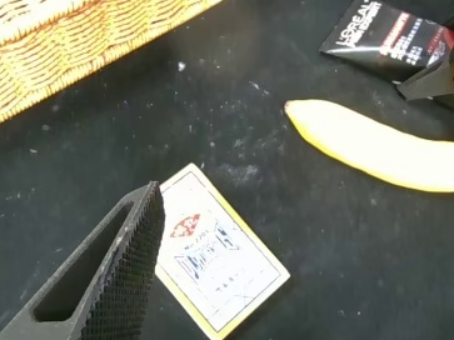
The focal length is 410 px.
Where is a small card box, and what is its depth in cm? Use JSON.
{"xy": [219, 268], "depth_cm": 24.4}
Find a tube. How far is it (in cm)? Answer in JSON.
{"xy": [382, 36], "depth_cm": 31.5}
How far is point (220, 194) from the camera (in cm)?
27.4
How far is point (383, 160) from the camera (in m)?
0.28
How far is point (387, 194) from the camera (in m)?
0.30
